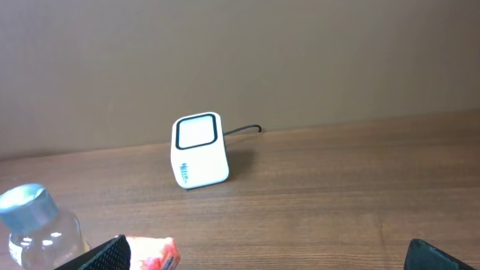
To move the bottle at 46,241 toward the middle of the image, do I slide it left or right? Right
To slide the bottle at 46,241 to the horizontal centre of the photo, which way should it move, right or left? Right
